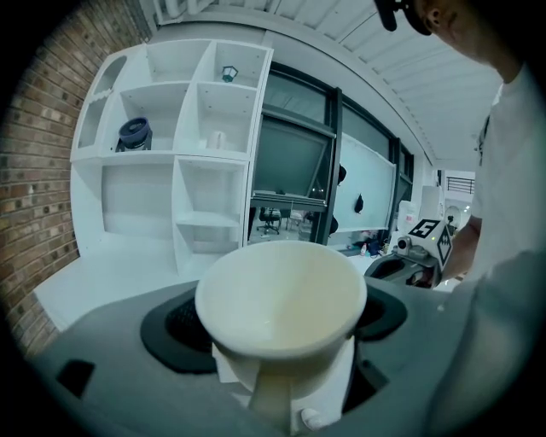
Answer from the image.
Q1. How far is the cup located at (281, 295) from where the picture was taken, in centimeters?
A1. approx. 10.2 centimeters

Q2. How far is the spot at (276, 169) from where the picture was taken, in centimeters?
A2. approx. 119.0 centimeters

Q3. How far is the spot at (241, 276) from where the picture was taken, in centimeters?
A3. approx. 9.7 centimeters

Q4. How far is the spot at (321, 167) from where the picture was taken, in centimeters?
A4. approx. 132.5 centimeters

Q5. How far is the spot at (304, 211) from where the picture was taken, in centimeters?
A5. approx. 141.6 centimeters

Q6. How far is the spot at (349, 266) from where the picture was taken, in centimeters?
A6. approx. 8.4 centimeters

